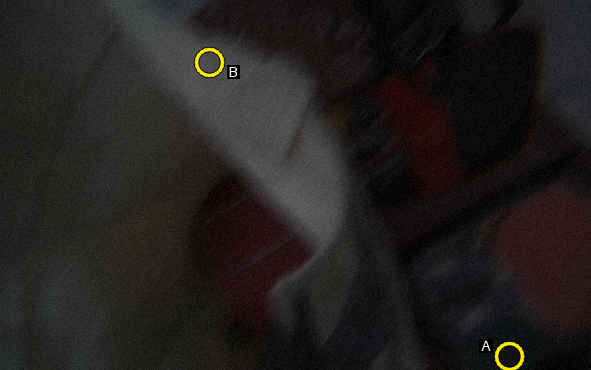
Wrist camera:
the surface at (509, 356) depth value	24.3 cm
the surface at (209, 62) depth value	7.0 cm
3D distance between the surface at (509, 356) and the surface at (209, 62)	40.3 cm
